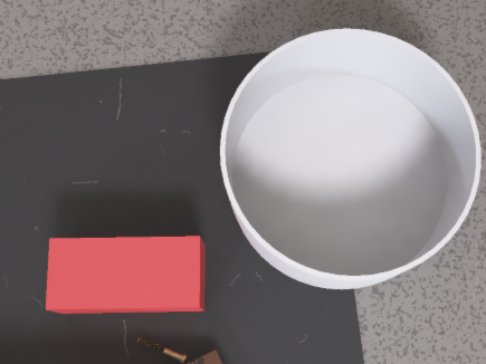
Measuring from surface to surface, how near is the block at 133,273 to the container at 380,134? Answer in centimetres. 2.0 centimeters
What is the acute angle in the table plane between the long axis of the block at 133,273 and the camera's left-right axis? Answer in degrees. 0 degrees
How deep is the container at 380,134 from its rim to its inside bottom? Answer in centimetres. 5.3 centimeters
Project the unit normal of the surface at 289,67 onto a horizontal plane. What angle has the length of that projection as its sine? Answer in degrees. 88 degrees
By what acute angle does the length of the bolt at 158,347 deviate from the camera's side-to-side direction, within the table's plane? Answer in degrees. 23 degrees
